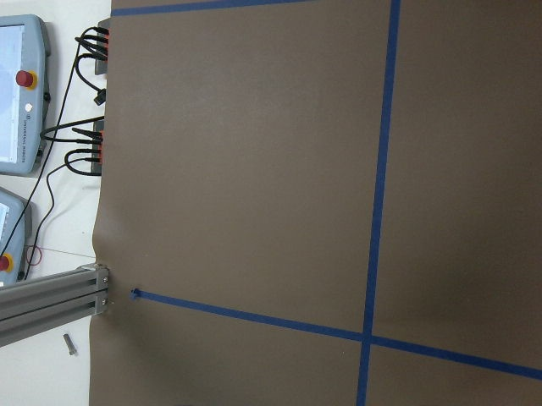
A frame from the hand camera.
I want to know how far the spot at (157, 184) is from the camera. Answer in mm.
546 millimeters
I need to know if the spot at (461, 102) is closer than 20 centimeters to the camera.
no
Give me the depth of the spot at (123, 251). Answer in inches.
22.4 inches
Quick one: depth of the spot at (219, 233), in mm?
514 millimeters
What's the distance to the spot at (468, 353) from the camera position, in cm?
41.3 centimeters
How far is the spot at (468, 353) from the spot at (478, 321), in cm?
3.6 centimeters
